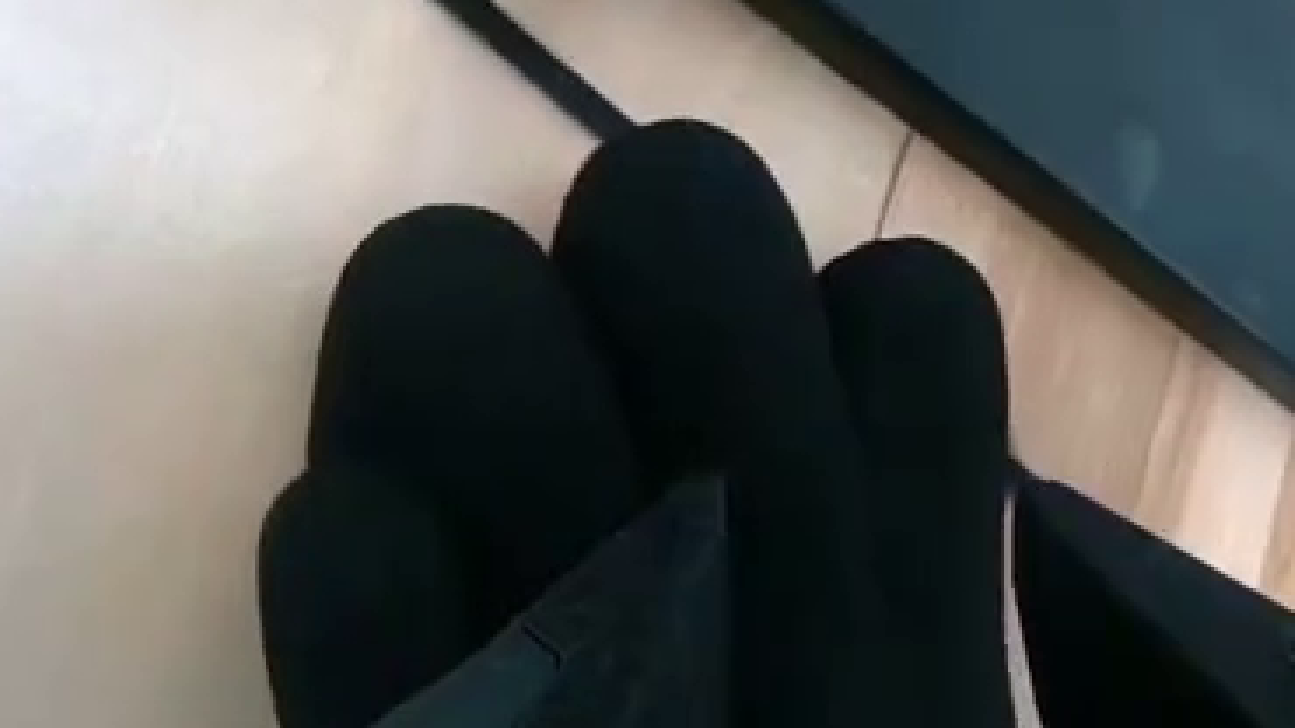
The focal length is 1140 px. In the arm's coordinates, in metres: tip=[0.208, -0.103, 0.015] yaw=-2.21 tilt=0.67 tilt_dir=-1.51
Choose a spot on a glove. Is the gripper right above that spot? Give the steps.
Glove: pixel (617, 362)
Going straight down, the gripper lands at: (882, 530)
Gap right in the image ~ -0.026 m
Gap up in the image ~ 0.016 m
Image right, in the arm's axes = (cos(yaw), sin(yaw)) = (cos(-2.21), sin(-2.21)) = (-0.597, -0.803)
Image up, in the arm's axes = (-sin(yaw), cos(yaw)) = (0.803, -0.597)
Move = gap right * image right + gap up * image up = -0.026 * (-0.597, -0.803) + 0.016 * (0.803, -0.597) = (0.028, 0.011) m
New position = tip + move = (0.208, -0.103) + (0.028, 0.011) = (0.236, -0.092) m
Distance to move = sqrt(0.028**2 + 0.011**2) = 0.030 m
Lined up (within 0.02 m)? 0.030 >= 0.02, so no
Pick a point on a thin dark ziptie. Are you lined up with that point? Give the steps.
Thin dark ziptie: pixel (596, 117)
Going straight down, the gripper lands at: (882, 530)
Gap right in the image ~ -0.022 m
Gap up in the image ~ 0.042 m
Image right, in the arm's axes = (cos(yaw), sin(yaw)) = (cos(-2.21), sin(-2.21)) = (-0.597, -0.803)
Image up, in the arm's axes = (-sin(yaw), cos(yaw)) = (0.803, -0.597)
Move = gap right * image right + gap up * image up = -0.022 * (-0.597, -0.803) + 0.042 * (0.803, -0.597) = (0.047, -0.007) m
New position = tip + move = (0.208, -0.103) + (0.047, -0.007) = (0.255, -0.110) m
Distance to move = sqrt(0.047**2 + (-0.007)**2) = 0.048 m
Lined up (within 0.02 m)? 0.048 >= 0.02, so no
